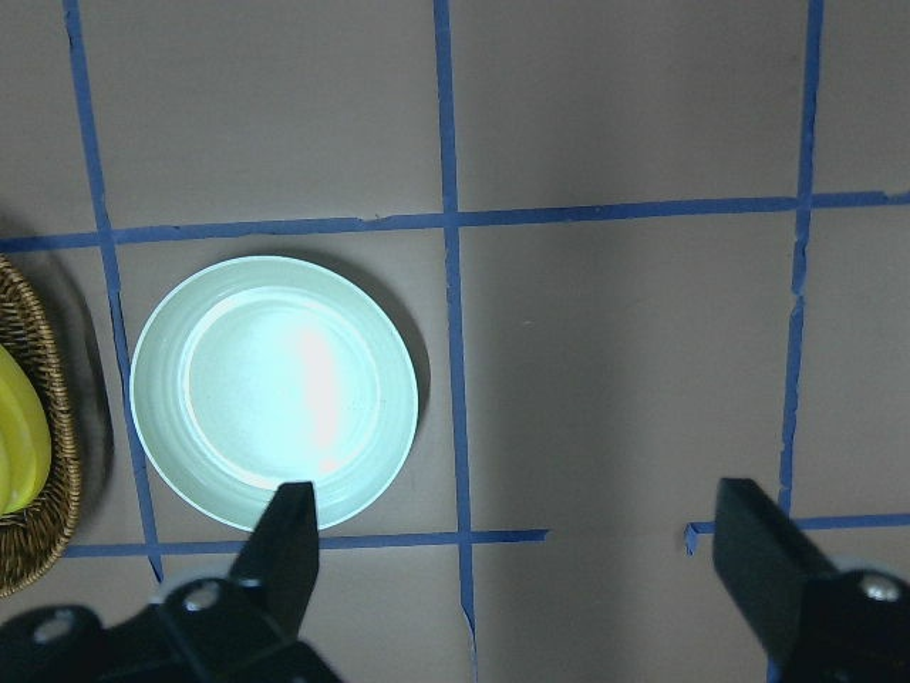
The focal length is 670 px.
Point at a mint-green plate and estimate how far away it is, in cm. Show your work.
Location: (273, 373)
Edges: (130, 395), (415, 389)
Size in the image = √((415 − 130)² + (395 − 389)²) = 285 px
Real size ≈ 19.6 cm
Distance = focal length × real size ÷ size in the image = 670 × 19.6 ÷ 285 = 46.1 cm
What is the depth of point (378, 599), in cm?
51.6
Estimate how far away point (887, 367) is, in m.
0.474
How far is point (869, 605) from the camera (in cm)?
9.8
